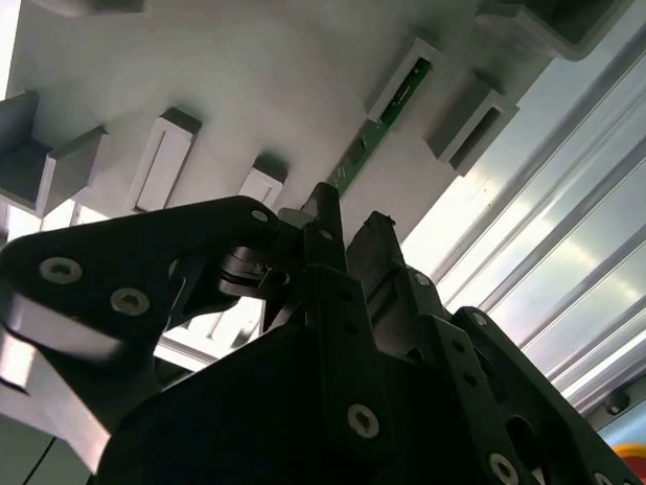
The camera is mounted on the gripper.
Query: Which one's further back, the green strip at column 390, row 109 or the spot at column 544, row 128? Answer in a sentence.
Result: The spot at column 544, row 128 is the more distant one.
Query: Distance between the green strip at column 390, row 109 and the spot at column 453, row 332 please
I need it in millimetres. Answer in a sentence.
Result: That's roughly 106 mm.
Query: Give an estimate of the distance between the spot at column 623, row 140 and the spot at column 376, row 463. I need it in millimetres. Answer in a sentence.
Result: I'd say 212 mm.
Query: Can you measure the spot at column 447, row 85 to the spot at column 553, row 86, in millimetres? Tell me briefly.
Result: About 50 mm apart.
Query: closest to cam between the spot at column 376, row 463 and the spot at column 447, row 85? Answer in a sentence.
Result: The spot at column 376, row 463 is closer.
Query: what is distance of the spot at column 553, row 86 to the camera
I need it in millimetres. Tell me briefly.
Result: 187 mm.
